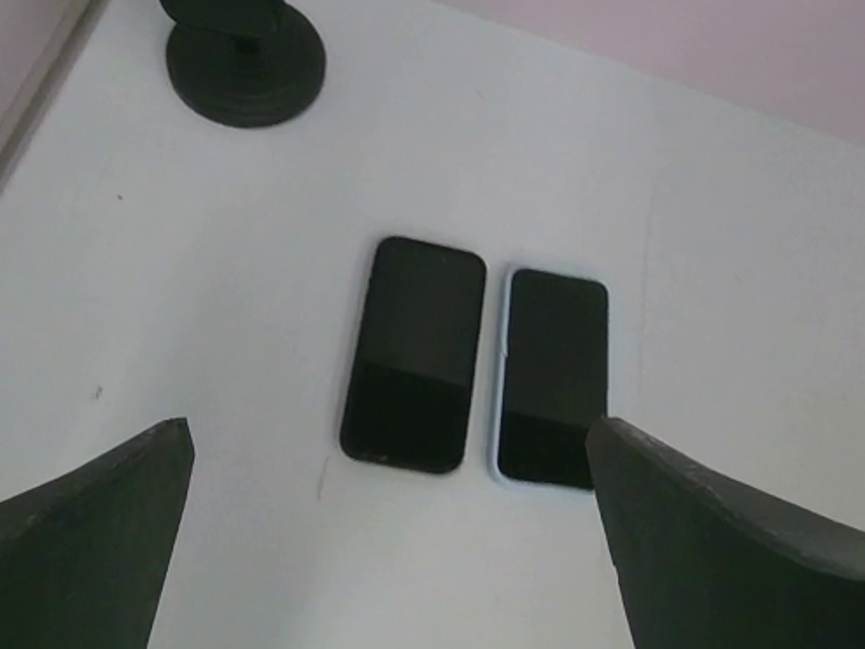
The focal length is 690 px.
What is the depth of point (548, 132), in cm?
51.4
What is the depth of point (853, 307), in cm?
51.0
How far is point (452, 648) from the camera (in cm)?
38.0
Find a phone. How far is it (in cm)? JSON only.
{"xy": [408, 403], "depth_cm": 41.4}
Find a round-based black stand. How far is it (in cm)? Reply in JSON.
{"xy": [244, 81], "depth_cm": 46.5}
